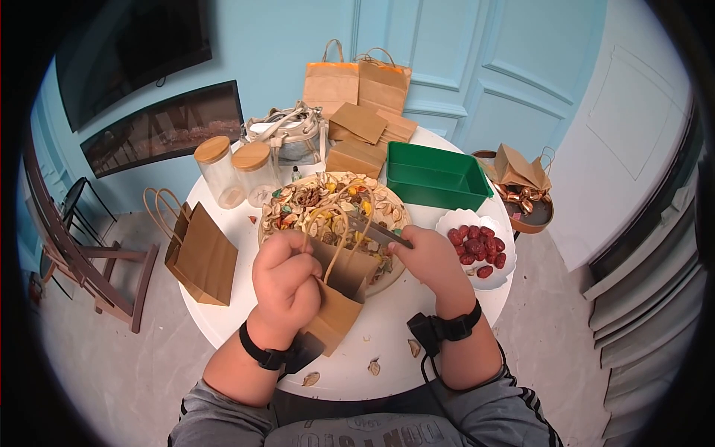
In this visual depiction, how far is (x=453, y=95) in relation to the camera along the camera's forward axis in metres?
0.773

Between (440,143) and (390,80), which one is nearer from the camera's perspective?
(390,80)

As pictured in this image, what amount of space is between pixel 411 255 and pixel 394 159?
13.81 inches

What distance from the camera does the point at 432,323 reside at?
29.1 cm

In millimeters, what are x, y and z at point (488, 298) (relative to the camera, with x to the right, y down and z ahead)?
(245, 171, 385)

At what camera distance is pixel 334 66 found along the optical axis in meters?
0.721

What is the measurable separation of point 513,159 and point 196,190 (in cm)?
110.0

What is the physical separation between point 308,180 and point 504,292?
485 mm

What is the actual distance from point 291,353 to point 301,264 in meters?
0.146

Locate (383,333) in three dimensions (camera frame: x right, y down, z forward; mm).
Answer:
(30, 199, 339)

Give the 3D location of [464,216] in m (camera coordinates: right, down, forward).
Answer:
(0.216, 0.009, 0.468)

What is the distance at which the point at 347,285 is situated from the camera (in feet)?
0.929

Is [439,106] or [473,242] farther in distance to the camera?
[439,106]

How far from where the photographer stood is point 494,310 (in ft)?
1.215

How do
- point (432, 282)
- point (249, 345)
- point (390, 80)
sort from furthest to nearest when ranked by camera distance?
1. point (390, 80)
2. point (432, 282)
3. point (249, 345)

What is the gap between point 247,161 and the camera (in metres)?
0.403

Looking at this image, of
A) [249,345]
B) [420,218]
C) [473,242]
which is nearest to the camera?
[249,345]

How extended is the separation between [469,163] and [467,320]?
459 millimetres

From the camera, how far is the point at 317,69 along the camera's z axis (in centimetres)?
72.7

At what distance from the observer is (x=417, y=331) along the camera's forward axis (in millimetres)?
287

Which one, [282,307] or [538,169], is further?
[538,169]

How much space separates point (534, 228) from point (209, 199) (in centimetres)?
110.5

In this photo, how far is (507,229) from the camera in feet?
1.652
